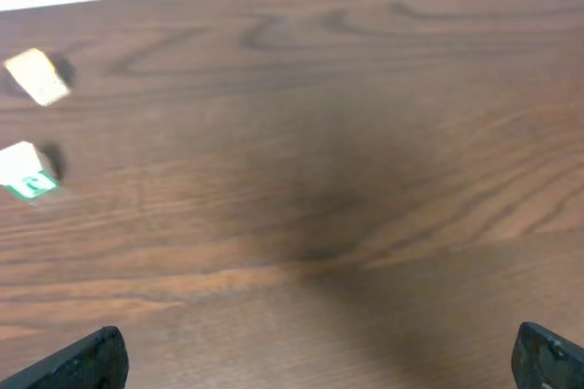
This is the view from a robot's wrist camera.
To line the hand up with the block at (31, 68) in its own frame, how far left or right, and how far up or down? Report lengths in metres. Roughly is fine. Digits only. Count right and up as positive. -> [-0.25, 0.05]
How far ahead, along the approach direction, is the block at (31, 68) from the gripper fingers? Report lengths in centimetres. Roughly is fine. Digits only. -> 29
